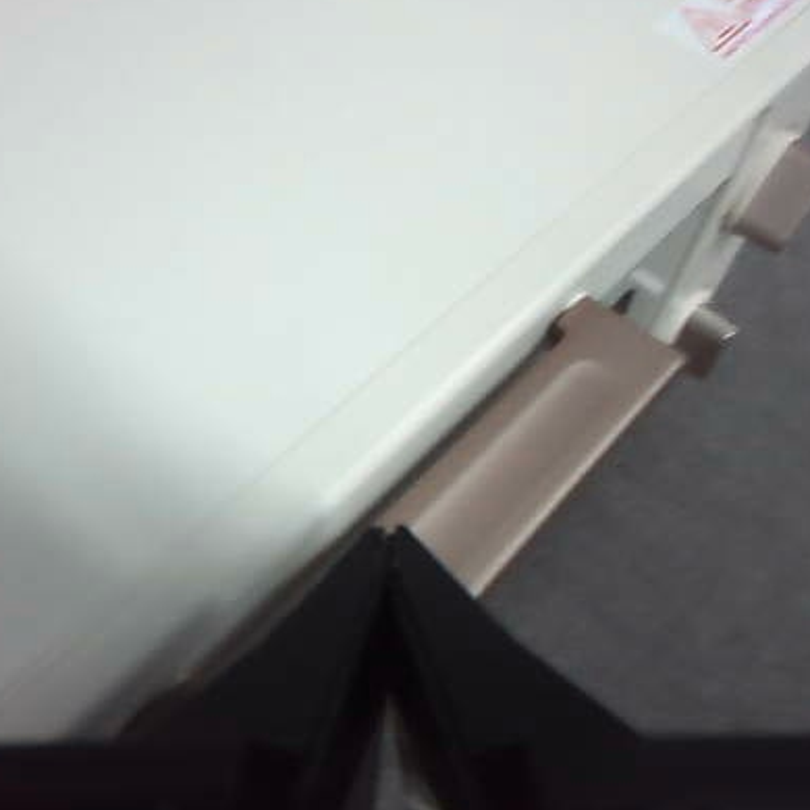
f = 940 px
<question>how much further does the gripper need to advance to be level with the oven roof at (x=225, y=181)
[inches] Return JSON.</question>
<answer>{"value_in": 4.2}</answer>
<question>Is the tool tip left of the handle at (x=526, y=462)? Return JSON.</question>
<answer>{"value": true}</answer>
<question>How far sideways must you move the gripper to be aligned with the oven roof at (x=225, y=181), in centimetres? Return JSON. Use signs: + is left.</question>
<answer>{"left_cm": 3.7}</answer>
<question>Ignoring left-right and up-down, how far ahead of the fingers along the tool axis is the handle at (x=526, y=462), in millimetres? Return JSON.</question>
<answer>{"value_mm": 68}</answer>
